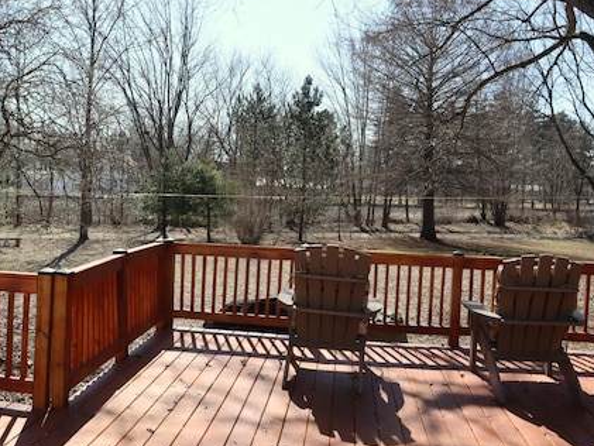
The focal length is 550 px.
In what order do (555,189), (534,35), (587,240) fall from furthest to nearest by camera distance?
(555,189), (587,240), (534,35)

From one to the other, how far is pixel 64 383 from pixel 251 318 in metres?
2.07

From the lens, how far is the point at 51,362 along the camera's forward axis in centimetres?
289

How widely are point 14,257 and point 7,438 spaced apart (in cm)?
1008

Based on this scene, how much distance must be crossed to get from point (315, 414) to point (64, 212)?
547 inches

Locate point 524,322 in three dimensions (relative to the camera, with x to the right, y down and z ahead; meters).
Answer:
(1.40, 0.62, 3.60)

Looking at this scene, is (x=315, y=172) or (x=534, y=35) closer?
(x=534, y=35)

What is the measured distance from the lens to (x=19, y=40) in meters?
6.92

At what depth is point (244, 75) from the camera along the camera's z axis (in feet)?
74.5

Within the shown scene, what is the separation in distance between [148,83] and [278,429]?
67.1 ft

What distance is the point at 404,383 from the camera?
3827mm

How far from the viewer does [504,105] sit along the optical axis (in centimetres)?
1655

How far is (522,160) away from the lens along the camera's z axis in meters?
23.4

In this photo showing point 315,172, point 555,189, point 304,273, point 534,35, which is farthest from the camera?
point 555,189

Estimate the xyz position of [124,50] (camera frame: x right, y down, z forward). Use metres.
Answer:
(-6.46, -6.50, 19.83)

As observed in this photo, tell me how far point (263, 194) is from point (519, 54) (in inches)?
261

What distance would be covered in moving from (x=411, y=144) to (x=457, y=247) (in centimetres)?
325

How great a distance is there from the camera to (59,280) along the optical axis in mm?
2848

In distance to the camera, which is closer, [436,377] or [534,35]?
[436,377]

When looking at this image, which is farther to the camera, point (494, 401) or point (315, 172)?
point (315, 172)

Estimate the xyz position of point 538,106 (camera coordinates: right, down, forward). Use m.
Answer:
(8.46, -4.14, 20.33)

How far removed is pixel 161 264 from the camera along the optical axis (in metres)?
4.65

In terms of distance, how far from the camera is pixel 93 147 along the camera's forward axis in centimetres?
1067
